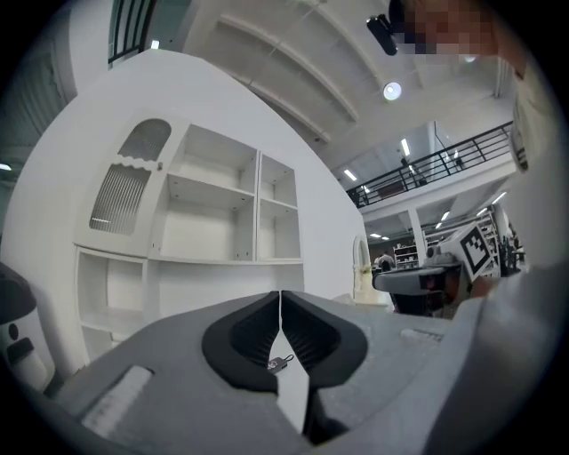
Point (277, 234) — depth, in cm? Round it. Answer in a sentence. Point (277, 234) has a depth from the camera of 93 cm.
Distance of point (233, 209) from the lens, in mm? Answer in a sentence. From where the picture was taken, point (233, 209) is about 773 mm away.
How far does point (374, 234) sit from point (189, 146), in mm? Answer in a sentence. The segment joining point (189, 146) and point (374, 234) has a length of 6584 mm.
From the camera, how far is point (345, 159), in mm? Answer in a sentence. The camera is separated from point (345, 159) by 4758 mm.
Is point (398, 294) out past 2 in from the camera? yes
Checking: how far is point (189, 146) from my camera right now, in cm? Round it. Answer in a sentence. The camera is separated from point (189, 146) by 63 cm.
